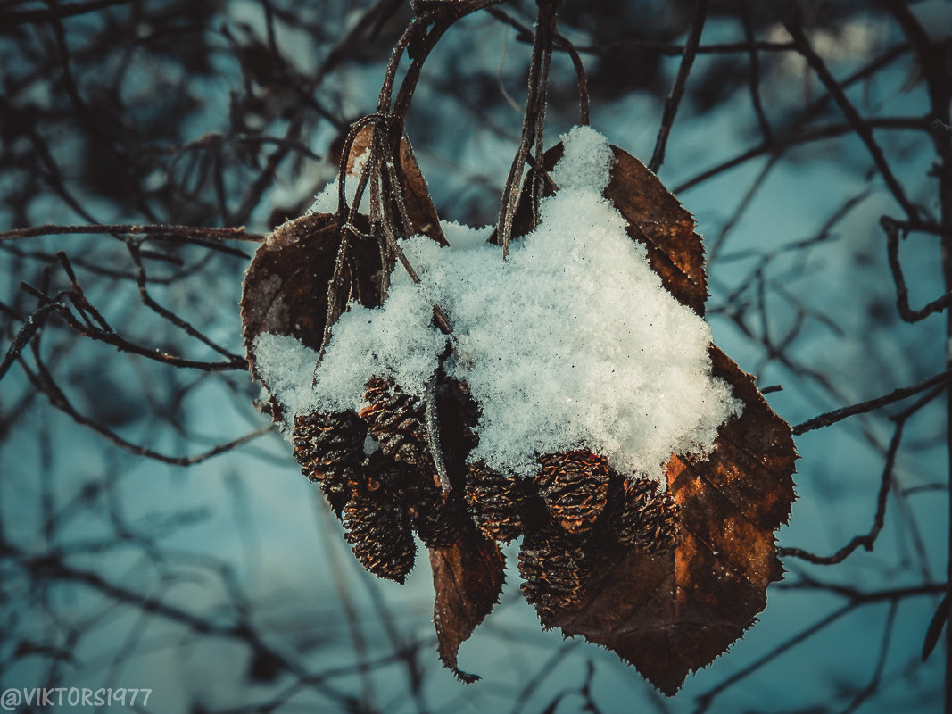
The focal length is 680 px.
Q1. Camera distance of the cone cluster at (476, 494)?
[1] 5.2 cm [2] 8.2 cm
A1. [2]

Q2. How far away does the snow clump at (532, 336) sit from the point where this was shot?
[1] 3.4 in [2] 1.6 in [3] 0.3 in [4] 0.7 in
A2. [1]

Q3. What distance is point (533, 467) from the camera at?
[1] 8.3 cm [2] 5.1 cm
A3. [1]

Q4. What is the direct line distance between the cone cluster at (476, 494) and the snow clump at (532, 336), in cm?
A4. 2.1 cm

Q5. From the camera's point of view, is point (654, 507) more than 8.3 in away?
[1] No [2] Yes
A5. [1]

